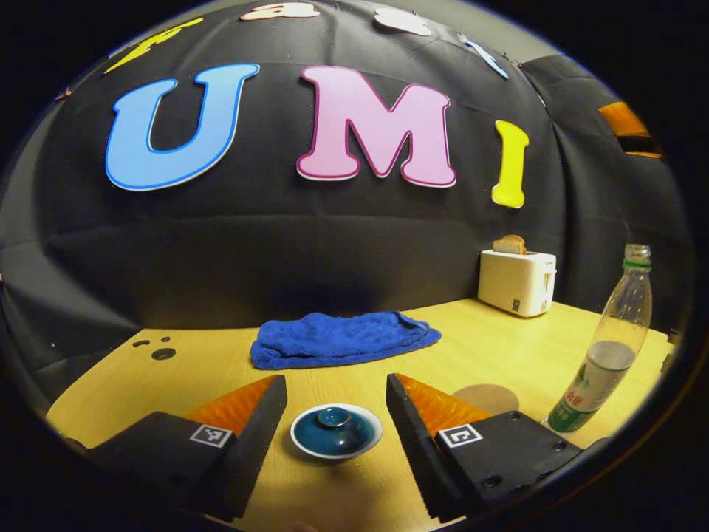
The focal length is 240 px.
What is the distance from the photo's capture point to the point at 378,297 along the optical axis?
51.7 centimetres

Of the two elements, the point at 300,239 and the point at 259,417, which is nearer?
the point at 259,417

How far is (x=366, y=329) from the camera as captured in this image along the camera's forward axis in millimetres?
449

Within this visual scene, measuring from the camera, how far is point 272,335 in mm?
401

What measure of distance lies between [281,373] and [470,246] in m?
0.524

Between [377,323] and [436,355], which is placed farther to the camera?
[377,323]

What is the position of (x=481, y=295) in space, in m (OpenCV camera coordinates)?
(0.364, 0.091, 0.591)

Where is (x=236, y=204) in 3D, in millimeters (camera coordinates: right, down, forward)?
(-200, -122, 353)

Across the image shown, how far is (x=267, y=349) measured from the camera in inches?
14.10

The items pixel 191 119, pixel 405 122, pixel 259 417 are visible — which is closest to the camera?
pixel 259 417

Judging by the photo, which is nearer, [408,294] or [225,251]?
[225,251]

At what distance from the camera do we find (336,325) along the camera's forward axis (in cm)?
47.5

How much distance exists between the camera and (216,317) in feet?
1.444

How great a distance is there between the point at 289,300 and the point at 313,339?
0.111 meters

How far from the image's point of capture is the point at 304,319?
47.9 cm

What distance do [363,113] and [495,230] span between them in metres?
0.456

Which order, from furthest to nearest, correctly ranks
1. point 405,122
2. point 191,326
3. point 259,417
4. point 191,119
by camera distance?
point 191,326 → point 405,122 → point 191,119 → point 259,417

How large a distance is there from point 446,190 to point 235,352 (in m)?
0.577

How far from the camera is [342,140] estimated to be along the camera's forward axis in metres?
0.371

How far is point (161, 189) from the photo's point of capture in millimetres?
283

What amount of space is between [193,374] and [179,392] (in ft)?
0.183

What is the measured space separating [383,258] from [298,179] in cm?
24.6

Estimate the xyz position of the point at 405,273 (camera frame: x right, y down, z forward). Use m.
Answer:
(0.113, 0.018, 0.513)
